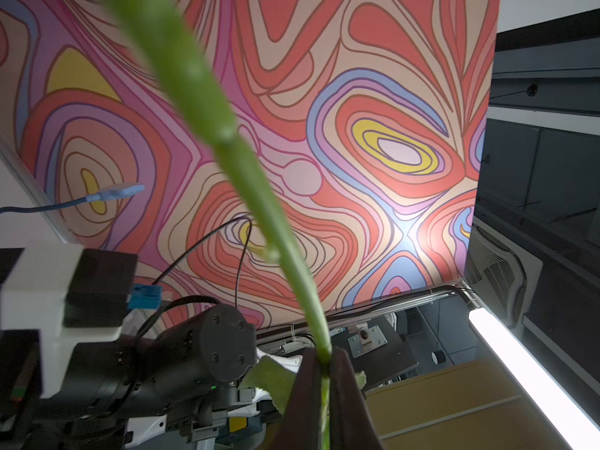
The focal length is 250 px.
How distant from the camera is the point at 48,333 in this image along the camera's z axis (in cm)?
14.0

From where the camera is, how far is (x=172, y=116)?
50.5 cm

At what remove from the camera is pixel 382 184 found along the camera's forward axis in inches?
23.32

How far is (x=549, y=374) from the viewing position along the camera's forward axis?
0.49 m

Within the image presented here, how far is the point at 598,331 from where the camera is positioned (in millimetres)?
1357

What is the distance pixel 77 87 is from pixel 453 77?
716 mm

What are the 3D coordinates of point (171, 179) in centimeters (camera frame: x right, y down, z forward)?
(-26.8, -9.0, 56.1)

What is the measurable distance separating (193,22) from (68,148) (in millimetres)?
330

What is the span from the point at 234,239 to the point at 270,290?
0.18 metres

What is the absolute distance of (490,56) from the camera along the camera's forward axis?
19.03 inches

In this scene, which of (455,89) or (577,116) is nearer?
(455,89)

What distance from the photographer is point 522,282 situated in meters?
1.73

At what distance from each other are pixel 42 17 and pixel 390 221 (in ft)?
2.43

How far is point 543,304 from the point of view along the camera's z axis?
1623 mm

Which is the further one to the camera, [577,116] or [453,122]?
[577,116]

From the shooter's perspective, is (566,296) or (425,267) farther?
(566,296)

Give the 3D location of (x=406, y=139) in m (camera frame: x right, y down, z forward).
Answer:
(0.244, -0.182, 0.547)
